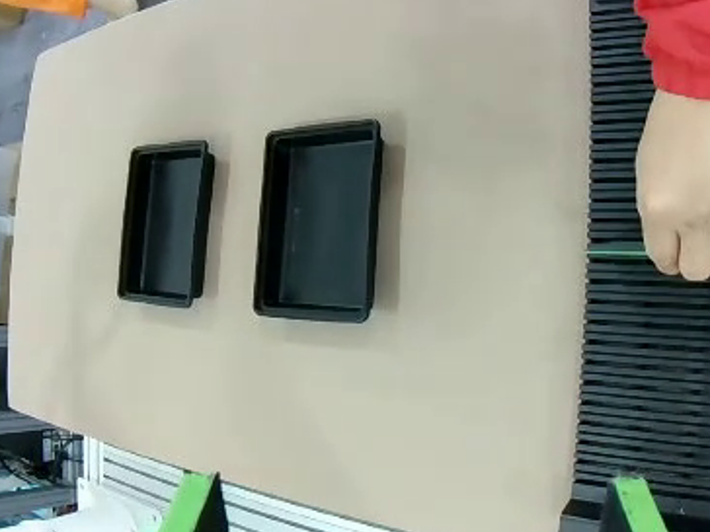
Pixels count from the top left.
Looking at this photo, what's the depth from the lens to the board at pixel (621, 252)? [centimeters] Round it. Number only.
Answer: 50
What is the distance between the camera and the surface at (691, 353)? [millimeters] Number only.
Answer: 469
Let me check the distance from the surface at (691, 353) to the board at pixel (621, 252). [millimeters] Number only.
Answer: 94
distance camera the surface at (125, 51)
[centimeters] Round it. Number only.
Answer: 93
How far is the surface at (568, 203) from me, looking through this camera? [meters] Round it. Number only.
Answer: 0.56
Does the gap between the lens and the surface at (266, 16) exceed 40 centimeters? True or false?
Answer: true
